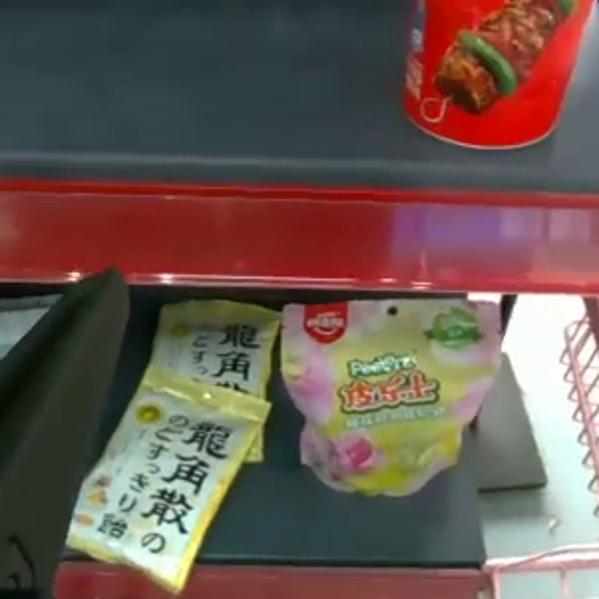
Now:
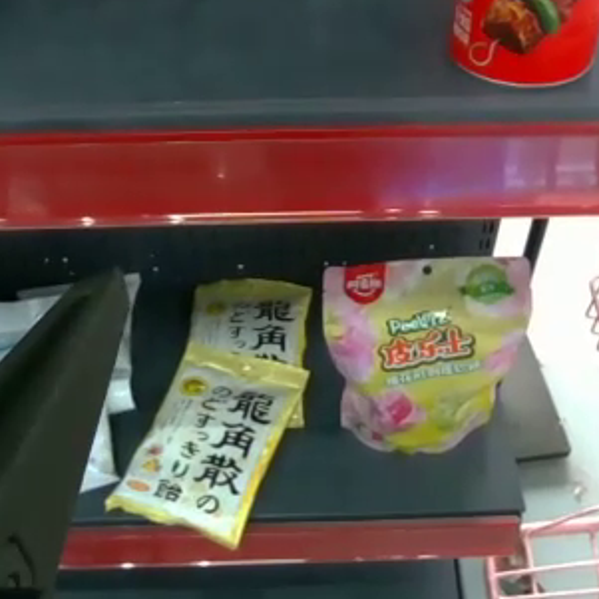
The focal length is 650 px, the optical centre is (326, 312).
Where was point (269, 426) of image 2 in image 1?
[225, 461]
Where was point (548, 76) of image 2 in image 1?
[506, 139]
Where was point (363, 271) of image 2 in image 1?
[324, 309]
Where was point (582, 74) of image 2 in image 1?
[544, 136]
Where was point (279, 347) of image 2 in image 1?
[242, 375]
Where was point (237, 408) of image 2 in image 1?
[193, 440]
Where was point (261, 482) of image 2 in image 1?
[212, 520]
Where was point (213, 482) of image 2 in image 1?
[161, 519]
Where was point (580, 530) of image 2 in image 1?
[551, 568]
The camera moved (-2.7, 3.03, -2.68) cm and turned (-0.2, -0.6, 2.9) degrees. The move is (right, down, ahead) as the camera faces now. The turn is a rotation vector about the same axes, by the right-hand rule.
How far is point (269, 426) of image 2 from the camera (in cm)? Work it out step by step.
Same point in image 1: (225, 461)
Lens distortion: small
Without the rotation = (225, 461) rotated by (0.2, 0.6, -2.9) degrees = (240, 463)
Shift in y = 463 - 426 = 37 px
Pixels from centre = 463 - 312 = 151 px
Depth = (focal length * move down - pixels from centre * move ahead) / shift = (650 * 3.03 - 151 * (-2.68)) / 37 = (1969.5 - (-404.68)) / 37 = 2374.18 / 37 = 64.2 cm
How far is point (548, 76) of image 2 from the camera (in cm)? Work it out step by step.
Same point in image 1: (506, 139)
Lens distortion: small
Without the rotation = (506, 139) rotated by (0.2, 0.6, -2.9) degrees = (504, 127)
Shift in y = 127 - 76 = 51 px
Pixels from centre = 127 - 312 = -185 px
Depth = (focal length * move down - pixels from centre * move ahead) / shift = (650 * 3.03 - (-185) * (-2.68)) / 51 = (1969.5 - 495.8) / 51 = 1473.7 / 51 = 28.9 cm
